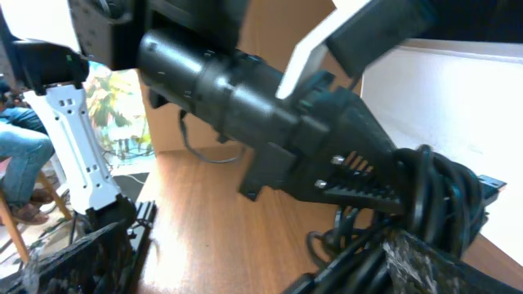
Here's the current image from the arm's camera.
The lateral correction needed for the white mount at pixel (60, 107) is to the left.
The along-axis distance from the fingertips to the white mount at pixel (60, 107) works out to 0.284m.
